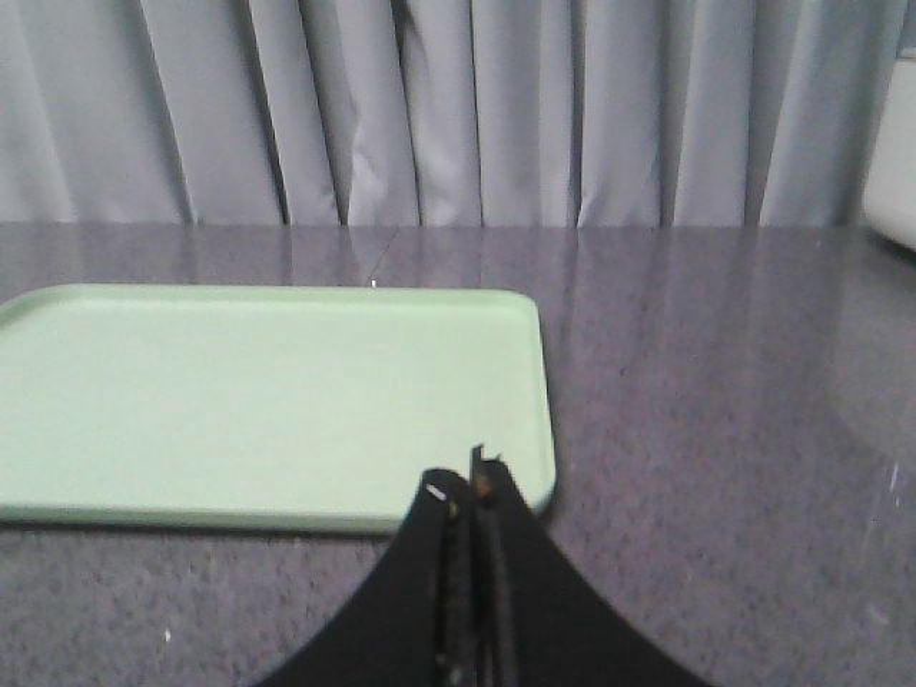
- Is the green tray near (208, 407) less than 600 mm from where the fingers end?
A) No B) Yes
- B
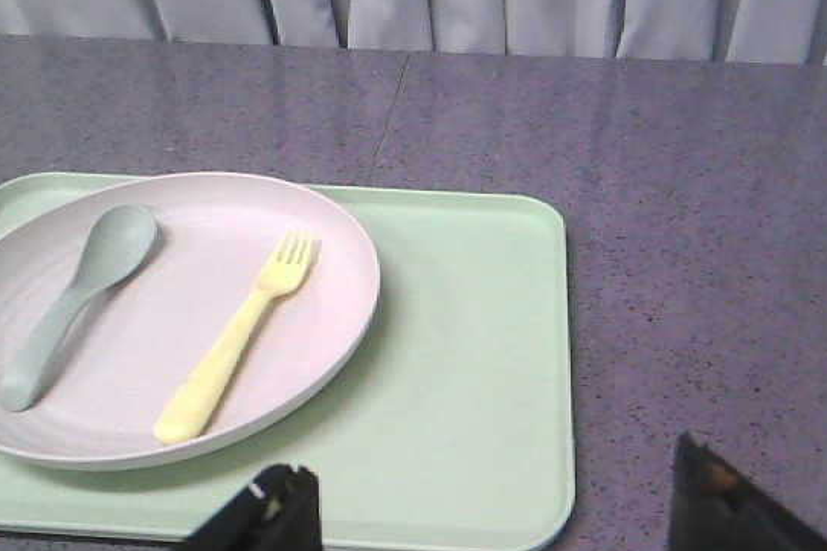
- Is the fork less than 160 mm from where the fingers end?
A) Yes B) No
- B
